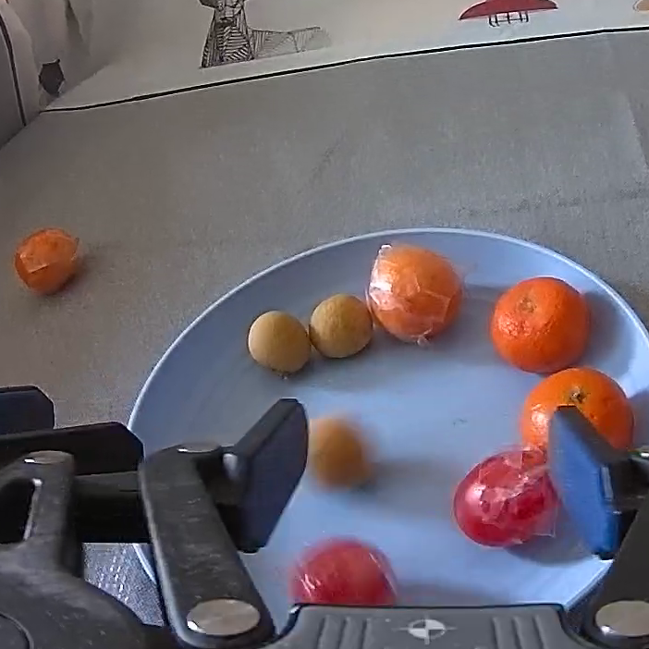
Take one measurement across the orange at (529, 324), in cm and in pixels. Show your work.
Physical span: about 3.7 cm
Edges: (490, 324), (589, 324)
Span in the image = 589 - 490 = 99 px
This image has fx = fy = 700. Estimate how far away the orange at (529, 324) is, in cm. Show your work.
Depth = focal length * physical span / span in the image = 700 * 3.7 / 99 = 26.2 cm
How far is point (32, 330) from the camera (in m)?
0.342
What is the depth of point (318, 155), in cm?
42.6
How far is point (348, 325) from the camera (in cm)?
28.0
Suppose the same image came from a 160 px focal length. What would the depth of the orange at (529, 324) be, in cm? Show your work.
Depth = focal length * physical span / span in the image = 160 * 3.7 / 99 = 6.0 cm
